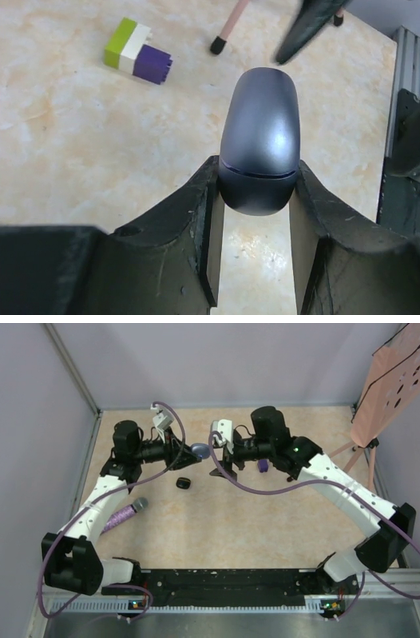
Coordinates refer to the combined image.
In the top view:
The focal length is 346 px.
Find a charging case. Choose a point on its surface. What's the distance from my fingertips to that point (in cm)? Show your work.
Where the fingertips would meet: pixel (255, 168), depth ~ 14.9 cm
Charging case: pixel (260, 120), depth ~ 11.2 cm
Ahead = object depth - fingertip depth = 11.2 - 14.9 = -3.7 cm
Right of the fingertips ~ 0.2 cm
Down from the fingertips ~ -2.0 cm
Distance = sqrt(ahead**2 + right**2 + down**2) = sqrt((-3.7)**2 + 0.2**2 + (-2.0)**2) = 4.2 cm
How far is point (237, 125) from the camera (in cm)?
11.2
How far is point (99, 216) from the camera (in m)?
0.362
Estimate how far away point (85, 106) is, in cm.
41.7
